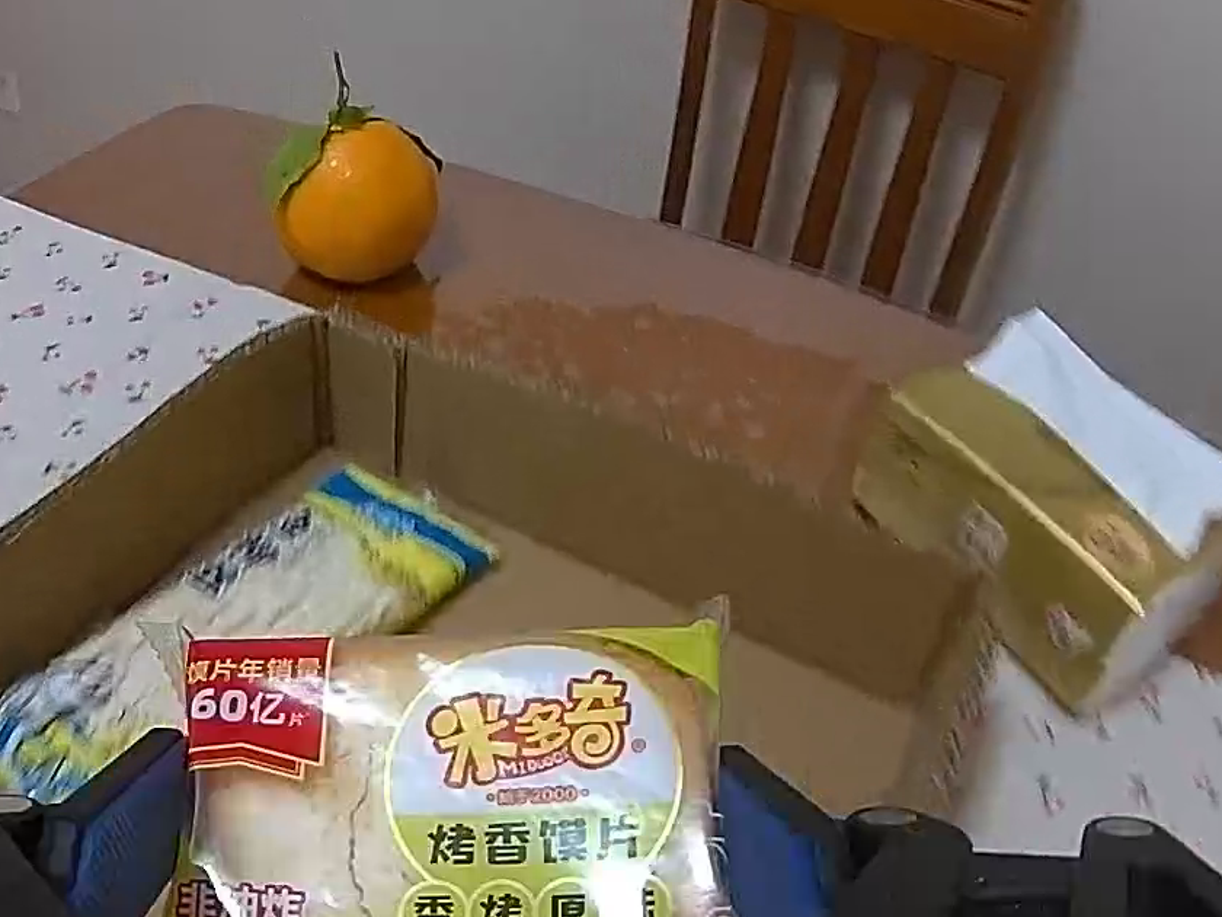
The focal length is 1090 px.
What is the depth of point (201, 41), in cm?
150.6
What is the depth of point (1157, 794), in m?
0.317
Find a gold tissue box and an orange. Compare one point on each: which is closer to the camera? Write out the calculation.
Gold tissue box: pixel (959, 470), depth ≈ 36.3 cm
Orange: pixel (352, 220), depth ≈ 49.2 cm
Compare the depths: 36.3 < 49.2
Closer to the camera: gold tissue box
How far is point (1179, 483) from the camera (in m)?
0.345
